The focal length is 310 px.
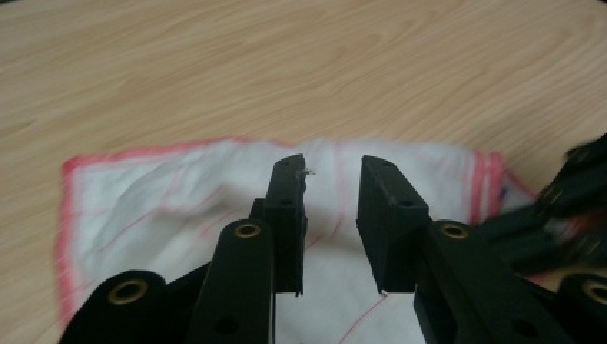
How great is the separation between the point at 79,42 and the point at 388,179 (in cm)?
32.7

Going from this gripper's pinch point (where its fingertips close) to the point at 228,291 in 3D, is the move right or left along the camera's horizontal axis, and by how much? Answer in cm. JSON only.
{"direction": "left", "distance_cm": 2.4}

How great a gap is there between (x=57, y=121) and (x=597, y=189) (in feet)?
1.07

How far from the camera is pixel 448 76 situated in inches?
10.61

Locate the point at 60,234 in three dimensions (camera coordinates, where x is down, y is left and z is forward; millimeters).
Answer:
(36, 139, 177)

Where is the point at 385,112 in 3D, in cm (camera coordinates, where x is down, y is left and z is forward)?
(-4.6, -6.5, 24.1)

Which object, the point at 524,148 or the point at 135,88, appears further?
the point at 135,88

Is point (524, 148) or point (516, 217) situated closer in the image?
point (516, 217)

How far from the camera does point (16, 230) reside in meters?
0.18

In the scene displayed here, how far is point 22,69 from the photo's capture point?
0.26m

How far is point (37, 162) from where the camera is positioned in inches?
8.09

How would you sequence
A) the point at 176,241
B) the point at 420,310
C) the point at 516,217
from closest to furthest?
the point at 420,310 → the point at 516,217 → the point at 176,241

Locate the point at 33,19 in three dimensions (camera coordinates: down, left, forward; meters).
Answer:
(-0.149, 0.263, 0.302)

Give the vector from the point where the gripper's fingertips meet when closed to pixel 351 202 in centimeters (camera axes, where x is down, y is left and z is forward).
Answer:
(1.3, -2.0, 8.1)

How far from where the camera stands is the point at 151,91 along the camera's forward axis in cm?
24.8

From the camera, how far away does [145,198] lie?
0.630 feet

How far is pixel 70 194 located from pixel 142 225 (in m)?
0.06

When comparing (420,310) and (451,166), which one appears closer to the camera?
(420,310)

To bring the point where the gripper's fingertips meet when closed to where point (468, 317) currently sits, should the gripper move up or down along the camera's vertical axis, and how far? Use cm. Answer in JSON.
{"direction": "down", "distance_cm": 1.7}

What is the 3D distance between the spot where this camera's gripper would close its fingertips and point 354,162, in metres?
0.10

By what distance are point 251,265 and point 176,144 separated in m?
0.18

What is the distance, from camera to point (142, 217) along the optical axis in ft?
0.61

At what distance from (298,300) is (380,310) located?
0.04 meters

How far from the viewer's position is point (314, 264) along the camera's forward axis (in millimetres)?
171

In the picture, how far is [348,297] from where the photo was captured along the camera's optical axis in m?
0.16

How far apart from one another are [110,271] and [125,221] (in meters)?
0.03

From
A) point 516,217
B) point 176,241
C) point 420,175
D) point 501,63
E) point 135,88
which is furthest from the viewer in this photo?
point 501,63
